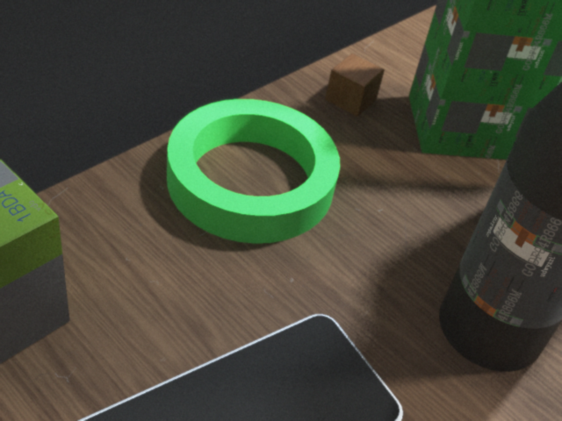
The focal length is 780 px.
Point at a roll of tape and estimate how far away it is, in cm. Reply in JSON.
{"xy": [248, 210], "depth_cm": 44.3}
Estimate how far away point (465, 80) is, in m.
0.492
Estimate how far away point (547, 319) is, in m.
0.385
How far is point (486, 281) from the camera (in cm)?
38.3
